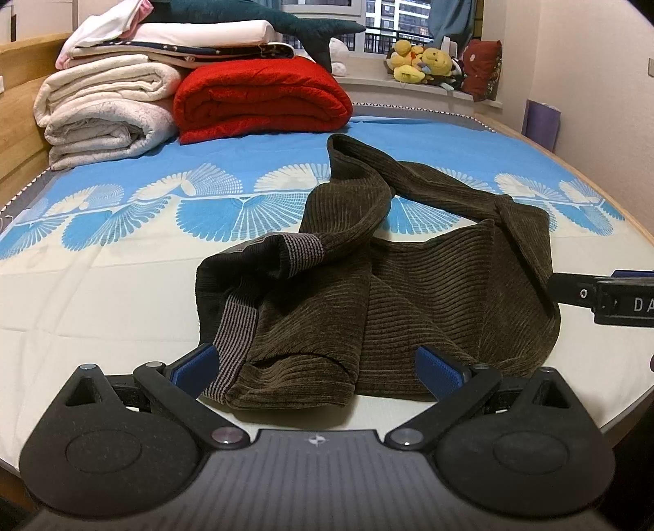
Prompt: Say the depth of the red blanket located at (261, 97).
Response: 81.6 cm.

Prompt: I want the depth gap: how far behind the grey ribbed waistband located at (235, 331) is the bed located at (102, 294)?
Response: 6.6 cm.

Prompt: Depth to pixel (96, 340), please.
Response: 30.7 cm.

